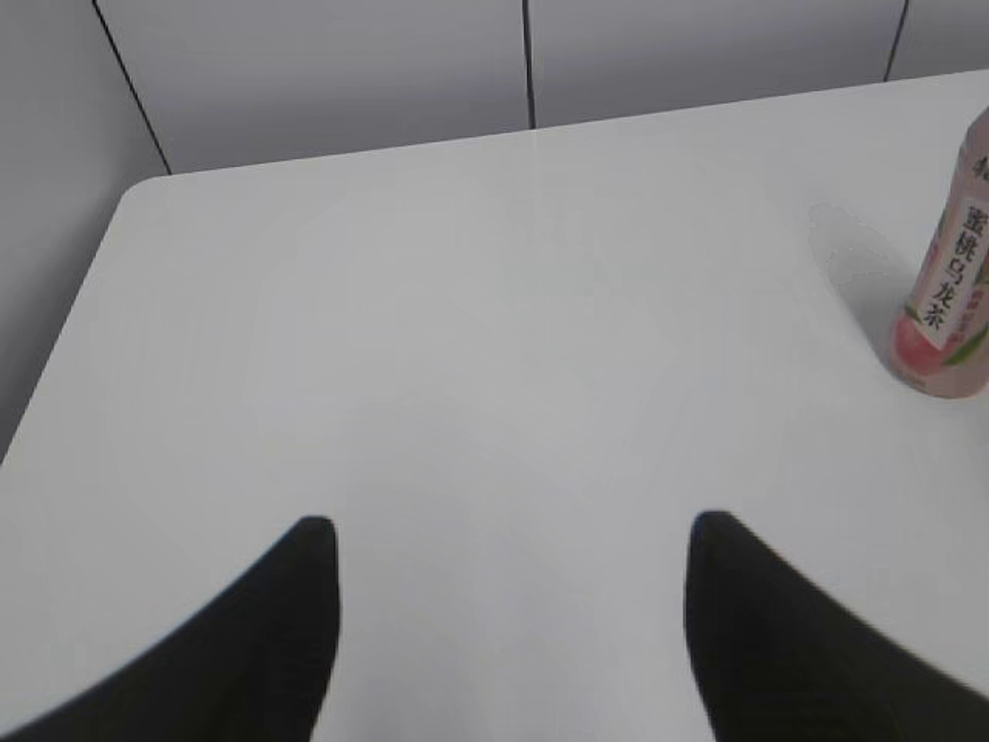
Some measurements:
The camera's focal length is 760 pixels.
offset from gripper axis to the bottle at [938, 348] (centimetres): right by 24.6, down by 8.1
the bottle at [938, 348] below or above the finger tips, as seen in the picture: above
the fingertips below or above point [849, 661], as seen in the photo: above
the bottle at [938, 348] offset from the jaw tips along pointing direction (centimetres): 30.6
